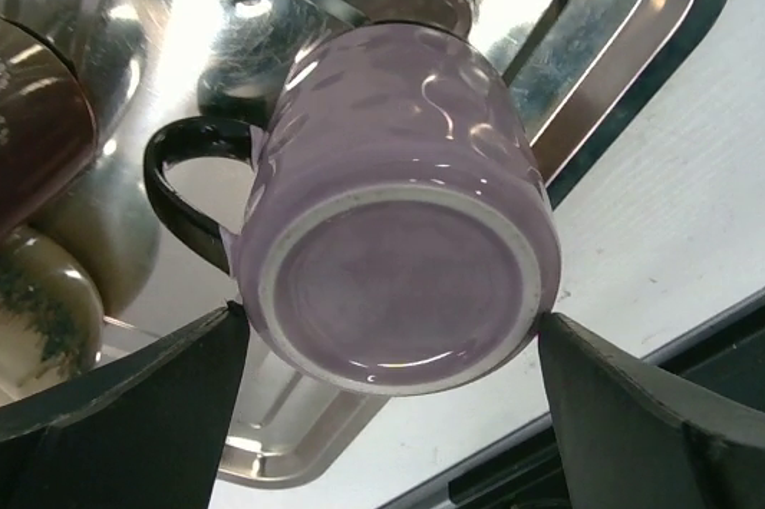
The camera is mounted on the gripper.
- If the photo is revealed on screen with an upward wipe, which of the brown mug at (x=25, y=128) or the pink mug at (x=393, y=261) shows up first?
= the pink mug
- If the photo were flipped upside down, which of the pink mug at (x=393, y=261) or the brown mug at (x=25, y=128) would end up nearer the bottom edge?
= the brown mug
- Between the pink mug at (x=393, y=261) and the brown mug at (x=25, y=128), which has the smaller pixel column number, counting from the image's left edge: the brown mug at (x=25, y=128) or the pink mug at (x=393, y=261)?
= the brown mug
- From the camera's view, which way should the brown mug at (x=25, y=128) be slid if it is meant to get closer to the pink mug at (x=393, y=261) sideways: left or right?
= right
